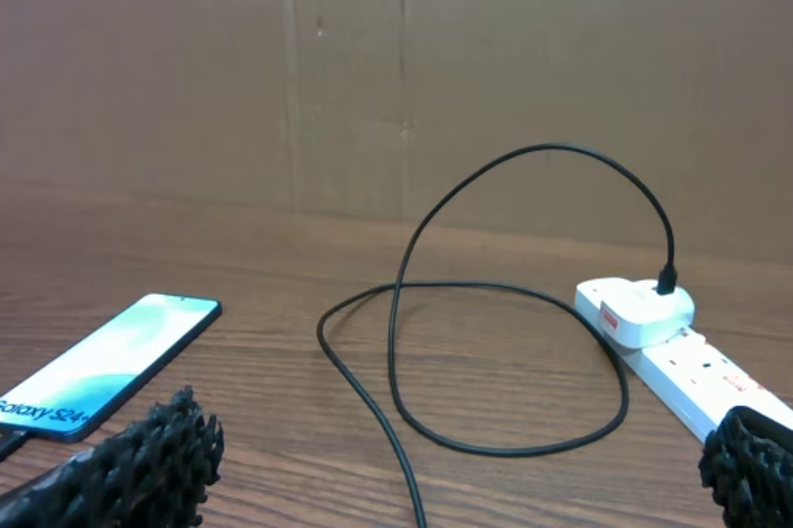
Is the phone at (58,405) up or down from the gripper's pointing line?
down
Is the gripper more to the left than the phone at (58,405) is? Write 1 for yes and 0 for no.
0
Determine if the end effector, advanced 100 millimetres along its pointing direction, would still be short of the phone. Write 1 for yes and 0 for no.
1
